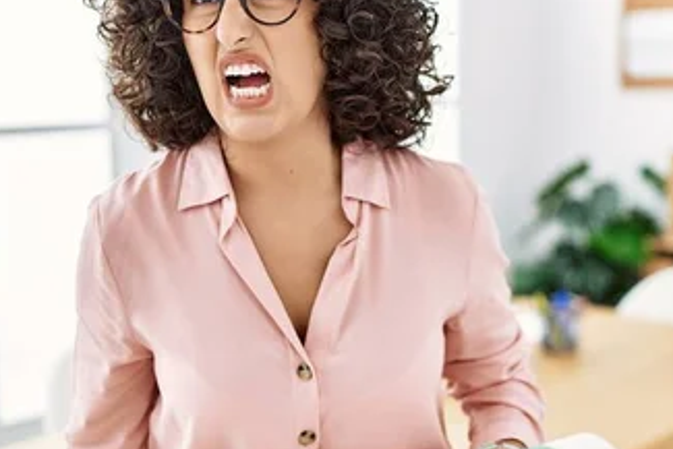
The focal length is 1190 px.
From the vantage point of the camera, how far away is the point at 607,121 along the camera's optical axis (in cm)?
440

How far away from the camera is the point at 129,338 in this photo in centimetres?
110

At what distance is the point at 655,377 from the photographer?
2.39 meters

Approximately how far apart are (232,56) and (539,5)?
3.64 meters

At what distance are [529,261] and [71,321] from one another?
2042 millimetres

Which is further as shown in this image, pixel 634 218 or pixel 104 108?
pixel 634 218

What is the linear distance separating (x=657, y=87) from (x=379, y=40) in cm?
329

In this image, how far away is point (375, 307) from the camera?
1105 mm

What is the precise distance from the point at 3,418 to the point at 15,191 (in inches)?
21.9

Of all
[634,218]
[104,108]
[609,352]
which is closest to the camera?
[609,352]

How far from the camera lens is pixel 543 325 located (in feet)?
8.75

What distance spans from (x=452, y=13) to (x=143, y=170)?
3209 millimetres

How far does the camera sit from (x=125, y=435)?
3.74 feet

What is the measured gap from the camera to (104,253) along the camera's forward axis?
1100 millimetres

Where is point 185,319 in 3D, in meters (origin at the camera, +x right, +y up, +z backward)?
(-0.13, -0.09, -1.08)

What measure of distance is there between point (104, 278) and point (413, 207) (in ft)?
0.98

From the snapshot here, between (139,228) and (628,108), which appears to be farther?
(628,108)

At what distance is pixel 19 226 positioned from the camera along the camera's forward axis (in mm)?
2957

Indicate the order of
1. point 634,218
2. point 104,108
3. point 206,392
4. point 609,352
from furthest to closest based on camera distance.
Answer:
1. point 634,218
2. point 104,108
3. point 609,352
4. point 206,392

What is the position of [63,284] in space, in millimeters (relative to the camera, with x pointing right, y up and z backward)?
(-688, -152, -3072)

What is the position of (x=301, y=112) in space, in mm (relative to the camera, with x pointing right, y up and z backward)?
(-32, 104, -1111)

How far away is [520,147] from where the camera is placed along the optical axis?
4.53 meters

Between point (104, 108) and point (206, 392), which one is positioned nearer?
point (206, 392)
